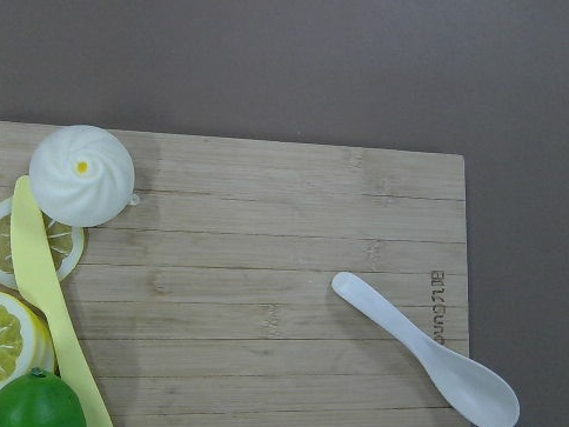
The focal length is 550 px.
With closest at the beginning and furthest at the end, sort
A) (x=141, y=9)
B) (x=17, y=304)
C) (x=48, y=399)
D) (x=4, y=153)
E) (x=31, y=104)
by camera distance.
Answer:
(x=48, y=399)
(x=17, y=304)
(x=4, y=153)
(x=31, y=104)
(x=141, y=9)

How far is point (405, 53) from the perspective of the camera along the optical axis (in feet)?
1.388

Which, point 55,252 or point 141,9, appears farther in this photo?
point 141,9

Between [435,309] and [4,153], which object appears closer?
[4,153]

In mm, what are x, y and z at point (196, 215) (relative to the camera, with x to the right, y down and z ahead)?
(-57, 2, 355)

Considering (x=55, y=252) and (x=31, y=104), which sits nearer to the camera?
(x=55, y=252)

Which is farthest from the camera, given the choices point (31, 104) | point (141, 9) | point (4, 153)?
point (141, 9)

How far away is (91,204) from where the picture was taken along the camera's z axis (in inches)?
12.03

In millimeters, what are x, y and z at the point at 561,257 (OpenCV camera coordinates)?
(212, 33, 433)

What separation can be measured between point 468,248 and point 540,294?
0.219ft

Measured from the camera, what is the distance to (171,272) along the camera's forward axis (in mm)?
346

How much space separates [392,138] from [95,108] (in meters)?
0.213

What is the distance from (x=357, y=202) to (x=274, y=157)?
0.219ft

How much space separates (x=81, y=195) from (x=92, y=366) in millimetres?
106

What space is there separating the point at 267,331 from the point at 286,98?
16.4 cm

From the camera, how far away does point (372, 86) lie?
1.353 ft

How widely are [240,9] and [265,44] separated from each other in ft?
0.100

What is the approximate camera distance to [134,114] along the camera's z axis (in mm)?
365

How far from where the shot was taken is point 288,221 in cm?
37.1

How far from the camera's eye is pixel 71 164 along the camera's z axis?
29.9cm

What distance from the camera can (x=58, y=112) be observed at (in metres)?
0.352

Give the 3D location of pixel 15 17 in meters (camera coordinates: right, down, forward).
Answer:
(-0.179, -0.131, 0.353)

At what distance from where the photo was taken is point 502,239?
0.423 meters
